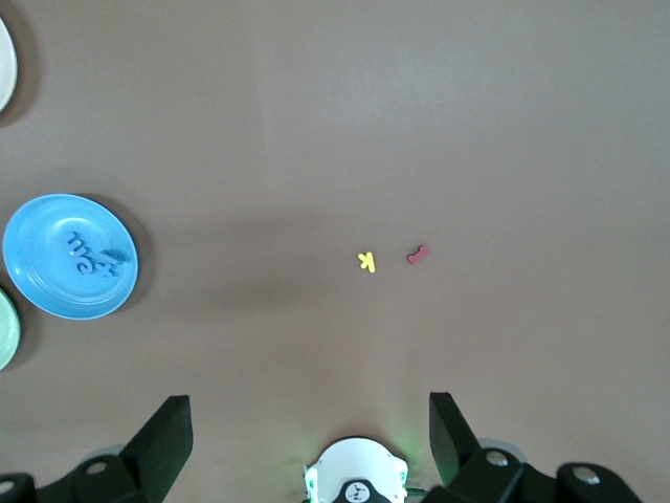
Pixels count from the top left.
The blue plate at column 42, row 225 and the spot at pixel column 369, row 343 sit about 54cm from each other.
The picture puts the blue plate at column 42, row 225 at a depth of 61cm.
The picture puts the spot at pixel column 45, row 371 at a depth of 69cm.
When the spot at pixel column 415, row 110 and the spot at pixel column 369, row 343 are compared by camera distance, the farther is the spot at pixel column 369, row 343.
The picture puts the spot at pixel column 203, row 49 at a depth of 57cm.
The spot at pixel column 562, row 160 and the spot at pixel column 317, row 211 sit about 38cm from each other.
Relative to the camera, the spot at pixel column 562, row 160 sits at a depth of 62cm.
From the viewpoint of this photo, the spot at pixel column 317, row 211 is 63cm away.
